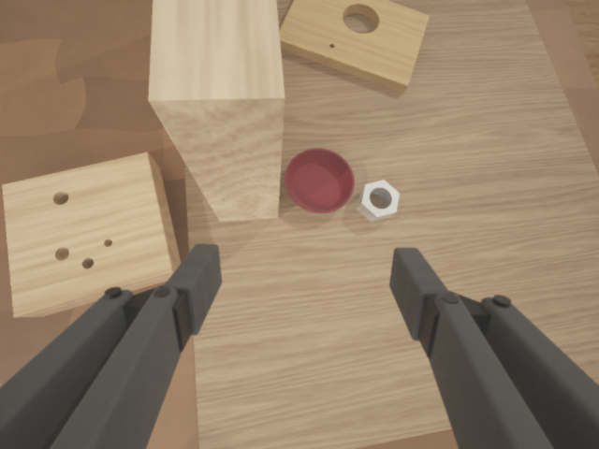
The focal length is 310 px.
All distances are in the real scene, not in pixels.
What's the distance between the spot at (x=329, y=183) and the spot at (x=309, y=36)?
0.131 m
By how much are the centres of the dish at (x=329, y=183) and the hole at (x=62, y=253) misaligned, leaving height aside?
0.170 m
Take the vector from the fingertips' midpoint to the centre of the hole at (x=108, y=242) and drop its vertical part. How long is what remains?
0.117 m
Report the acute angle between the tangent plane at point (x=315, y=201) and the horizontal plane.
0 degrees
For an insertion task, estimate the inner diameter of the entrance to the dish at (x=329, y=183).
0.048 m
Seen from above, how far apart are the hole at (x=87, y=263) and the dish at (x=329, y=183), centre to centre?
0.157 m
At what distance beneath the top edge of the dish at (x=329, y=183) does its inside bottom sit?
0.009 m
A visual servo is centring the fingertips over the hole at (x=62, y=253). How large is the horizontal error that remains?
0.141 m
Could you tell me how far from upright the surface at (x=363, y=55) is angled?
90 degrees
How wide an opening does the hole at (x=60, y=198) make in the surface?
0.009 m
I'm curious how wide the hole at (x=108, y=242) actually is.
0.005 m
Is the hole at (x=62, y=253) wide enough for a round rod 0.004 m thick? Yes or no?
Yes
